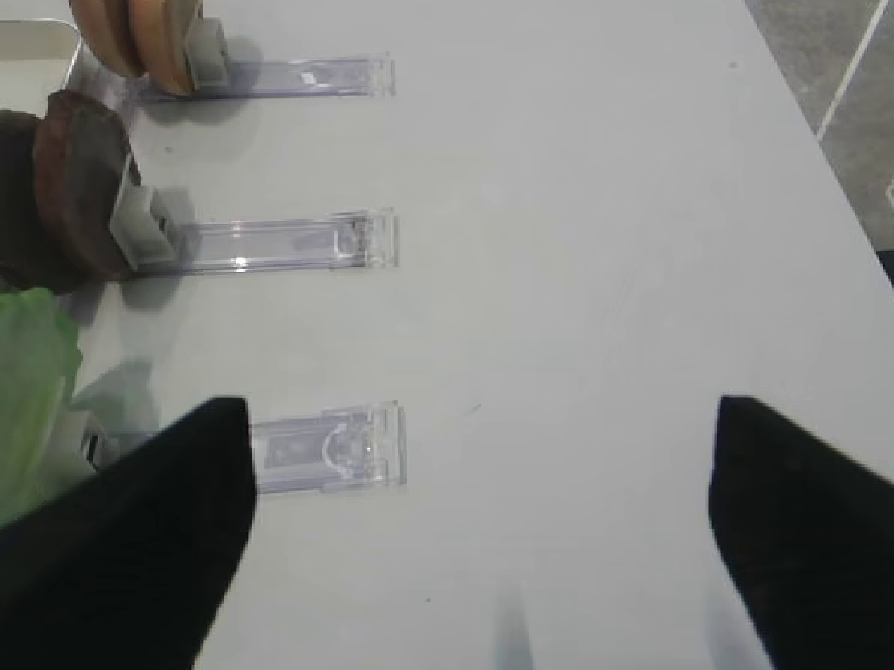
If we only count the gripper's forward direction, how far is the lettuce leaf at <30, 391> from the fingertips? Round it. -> That'd be 15 cm.
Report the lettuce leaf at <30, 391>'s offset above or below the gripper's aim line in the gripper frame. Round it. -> You'd move 7 cm down.
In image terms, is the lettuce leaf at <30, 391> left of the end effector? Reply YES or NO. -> YES
